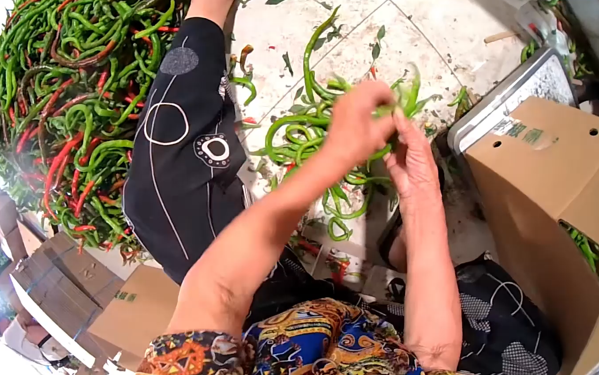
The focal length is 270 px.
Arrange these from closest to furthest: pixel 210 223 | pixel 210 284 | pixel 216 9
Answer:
pixel 210 284, pixel 210 223, pixel 216 9

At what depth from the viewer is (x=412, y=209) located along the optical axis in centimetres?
33.8

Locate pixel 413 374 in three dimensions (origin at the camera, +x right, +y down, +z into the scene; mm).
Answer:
(124, 182, 208)

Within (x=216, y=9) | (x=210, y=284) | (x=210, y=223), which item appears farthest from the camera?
(x=216, y=9)

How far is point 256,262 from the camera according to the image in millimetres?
300

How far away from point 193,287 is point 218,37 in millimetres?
360

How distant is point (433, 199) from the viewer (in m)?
0.324

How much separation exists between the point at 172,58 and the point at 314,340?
0.398 m

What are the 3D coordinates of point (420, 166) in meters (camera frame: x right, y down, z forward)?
(0.159, -0.030, 0.328)

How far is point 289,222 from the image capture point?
31.6 cm

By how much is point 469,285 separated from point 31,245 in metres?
1.813

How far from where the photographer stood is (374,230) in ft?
1.913

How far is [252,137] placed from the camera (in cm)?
54.7

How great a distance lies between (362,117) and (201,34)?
259 mm

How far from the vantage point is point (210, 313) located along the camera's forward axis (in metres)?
0.229

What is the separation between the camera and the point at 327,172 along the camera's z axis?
32.0cm

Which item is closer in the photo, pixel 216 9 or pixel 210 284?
pixel 210 284

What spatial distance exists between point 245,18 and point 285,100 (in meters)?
0.183

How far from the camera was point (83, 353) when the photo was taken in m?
0.609

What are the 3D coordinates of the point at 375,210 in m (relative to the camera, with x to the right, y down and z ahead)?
(0.165, 0.047, 0.566)

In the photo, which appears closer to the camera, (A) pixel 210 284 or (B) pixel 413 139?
(A) pixel 210 284

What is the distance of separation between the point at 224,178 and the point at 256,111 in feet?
0.691
